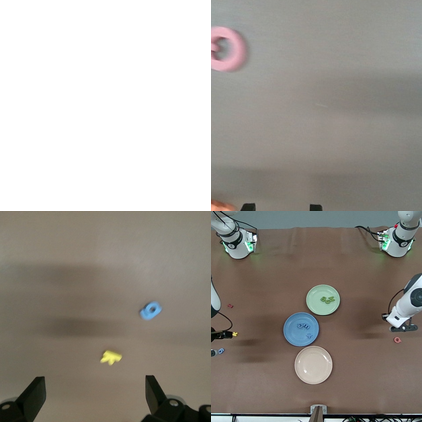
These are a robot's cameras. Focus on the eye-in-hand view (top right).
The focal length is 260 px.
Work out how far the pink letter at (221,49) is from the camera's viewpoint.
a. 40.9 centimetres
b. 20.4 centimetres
b.
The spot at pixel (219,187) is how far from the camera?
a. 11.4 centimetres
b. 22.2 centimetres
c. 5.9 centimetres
b.
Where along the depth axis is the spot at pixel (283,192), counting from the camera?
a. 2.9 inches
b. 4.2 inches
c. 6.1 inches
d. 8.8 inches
d.
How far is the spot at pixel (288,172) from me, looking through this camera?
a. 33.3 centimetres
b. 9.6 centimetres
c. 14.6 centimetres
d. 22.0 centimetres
d.
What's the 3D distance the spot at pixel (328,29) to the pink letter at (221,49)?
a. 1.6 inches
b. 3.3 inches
b.
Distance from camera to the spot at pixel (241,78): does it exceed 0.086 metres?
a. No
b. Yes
b.
